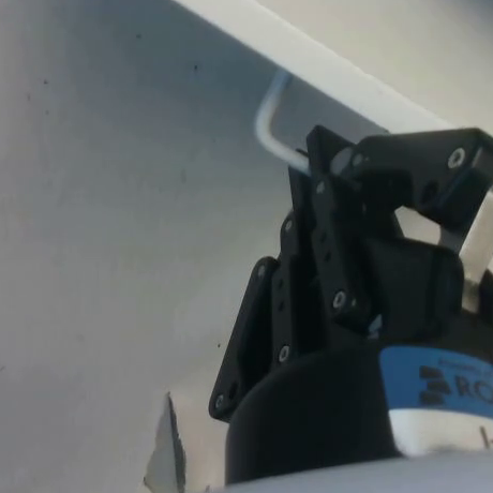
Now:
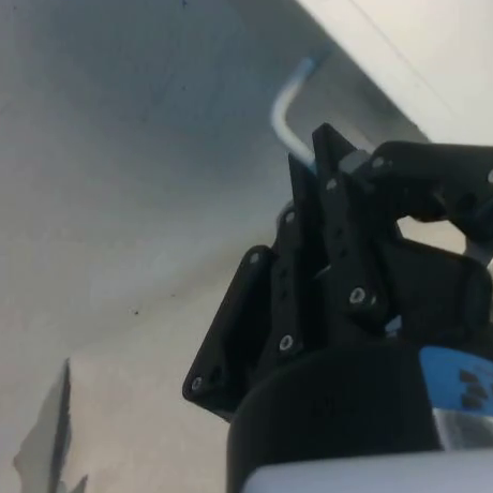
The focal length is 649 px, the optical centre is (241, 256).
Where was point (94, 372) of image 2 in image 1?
[194, 400]
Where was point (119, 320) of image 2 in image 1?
[205, 354]
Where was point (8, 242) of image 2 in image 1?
[93, 306]
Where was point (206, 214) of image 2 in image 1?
[263, 248]
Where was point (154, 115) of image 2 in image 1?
[194, 171]
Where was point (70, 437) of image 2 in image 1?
[186, 457]
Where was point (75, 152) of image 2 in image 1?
[131, 219]
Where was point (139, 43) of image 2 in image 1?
[165, 111]
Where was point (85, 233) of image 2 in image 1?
[156, 285]
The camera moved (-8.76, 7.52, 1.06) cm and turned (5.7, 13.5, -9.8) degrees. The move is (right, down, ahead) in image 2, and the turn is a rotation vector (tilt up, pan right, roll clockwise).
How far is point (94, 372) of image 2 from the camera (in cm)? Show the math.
In image 1: (194, 400)
Lens distortion: small
With the camera's turn undone = (194, 400) rotated by (-5.7, -13.5, 9.8) degrees = (-1, 454)
Shift in x = -1 − 94 = -95 px
Pixels from centre = -1 − 241 = -242 px
Depth = (focal length × move right − pixels from centre × move ahead) ÷ shift = (649 × (-8.76) − (-242) × 1.06) ÷ (-95) = (-5685.24 − (-256.52)) ÷ (-95) = -5428.72 ÷ (-95) = 57.1 cm
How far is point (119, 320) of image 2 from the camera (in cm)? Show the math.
In image 1: (205, 354)
Lens distortion: small
With the camera's turn undone = (205, 354) rotated by (-5.7, -13.5, 9.8) degrees = (21, 406)
Shift in x = 21 − 119 = -98 px
Pixels from centre = 21 − 241 = -220 px
Depth = (focal length × move right − pixels from centre × move ahead) ÷ shift = (649 × (-8.76) − (-220) × 1.06) ÷ (-98) = (-5685.24 − (-233.2)) ÷ (-98) = -5452.04 ÷ (-98) = 55.6 cm
